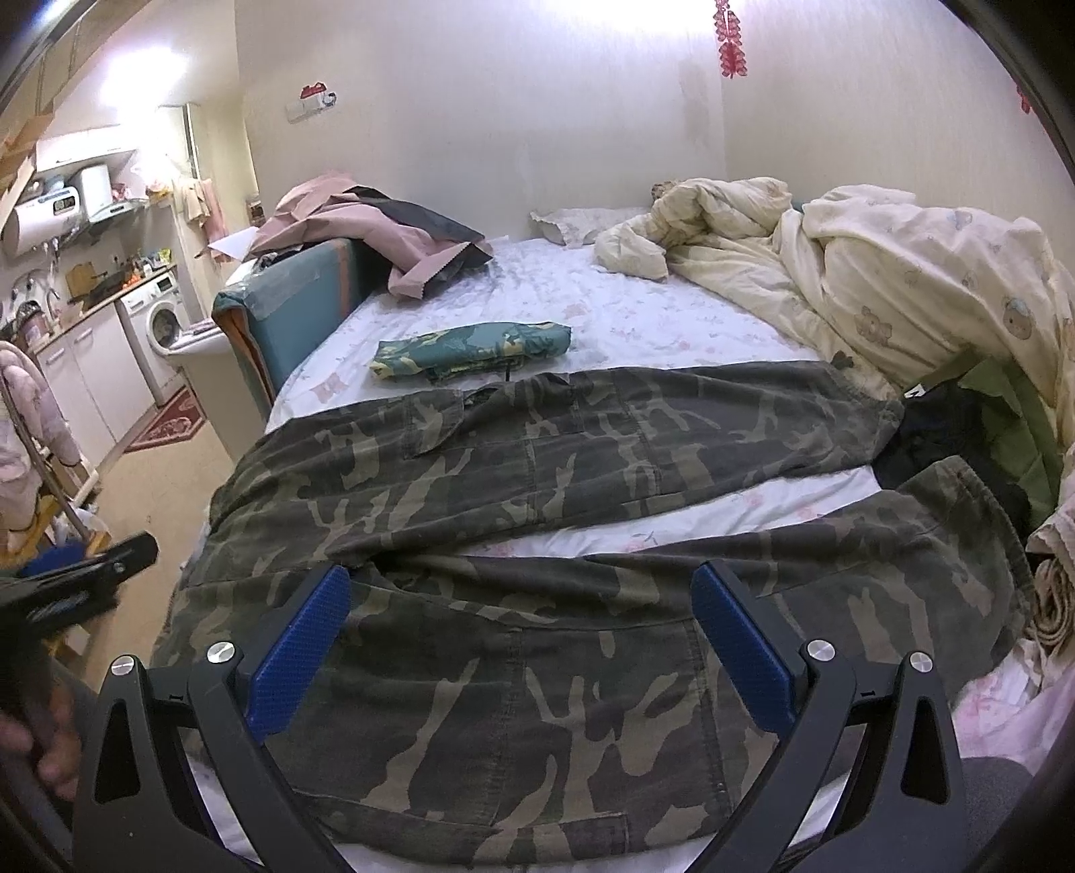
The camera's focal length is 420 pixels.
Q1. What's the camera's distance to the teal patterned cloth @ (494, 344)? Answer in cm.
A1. That's 60 centimeters.

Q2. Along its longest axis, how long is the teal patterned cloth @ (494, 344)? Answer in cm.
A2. It measures roughly 31 centimeters.

